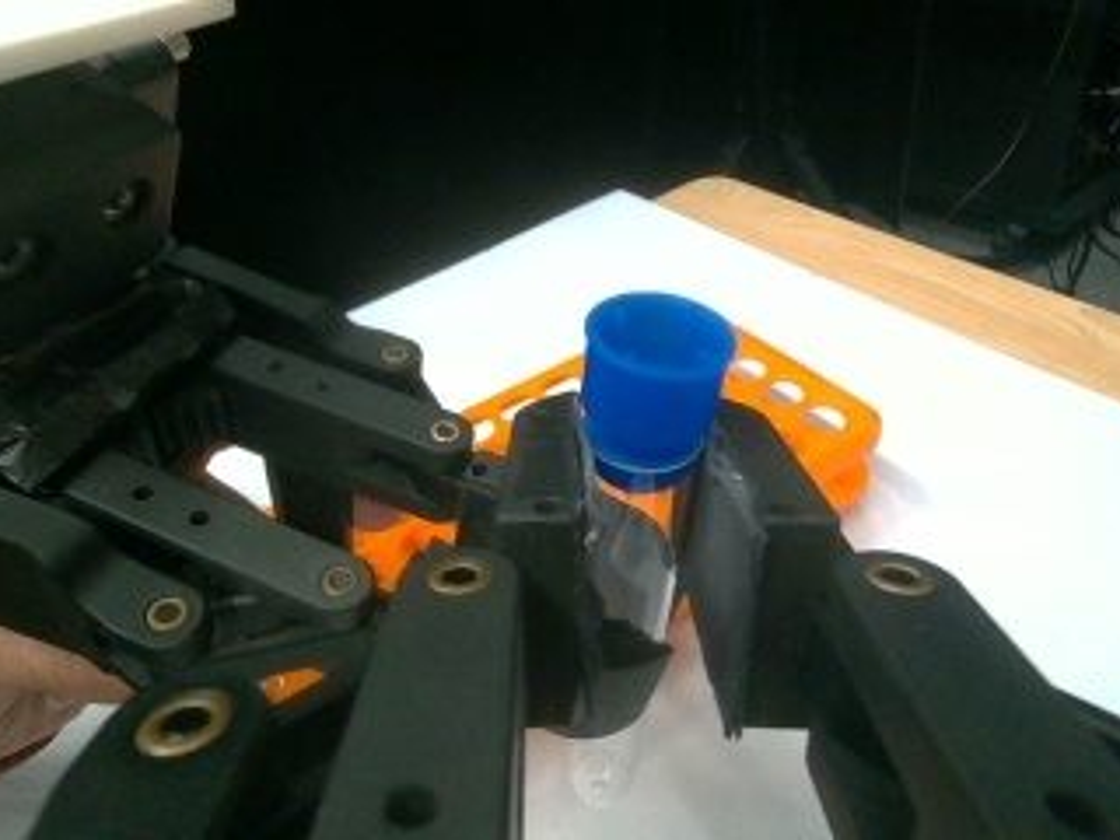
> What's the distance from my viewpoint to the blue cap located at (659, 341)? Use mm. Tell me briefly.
The blue cap located at (659, 341) sits 75 millimetres from the camera.
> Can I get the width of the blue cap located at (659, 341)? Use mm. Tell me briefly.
The blue cap located at (659, 341) is approximately 13 millimetres in width.
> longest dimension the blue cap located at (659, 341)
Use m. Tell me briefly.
Taking its longest dimension, the blue cap located at (659, 341) measures about 0.020 metres.
